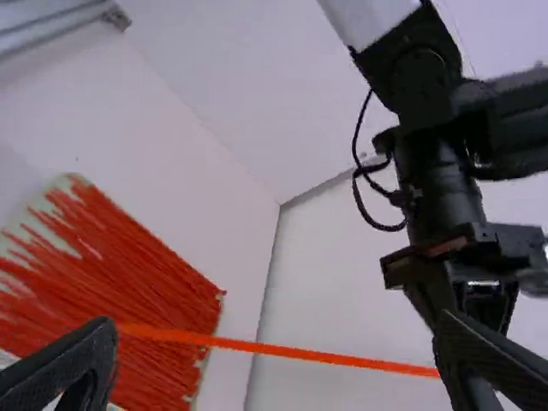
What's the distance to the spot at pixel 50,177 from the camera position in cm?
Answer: 50.4
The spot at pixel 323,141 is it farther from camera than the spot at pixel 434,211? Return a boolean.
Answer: true
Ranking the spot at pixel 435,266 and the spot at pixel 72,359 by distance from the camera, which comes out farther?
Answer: spot at pixel 435,266
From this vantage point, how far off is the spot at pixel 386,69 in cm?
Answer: 22.5
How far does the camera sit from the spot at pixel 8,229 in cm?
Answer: 43.2
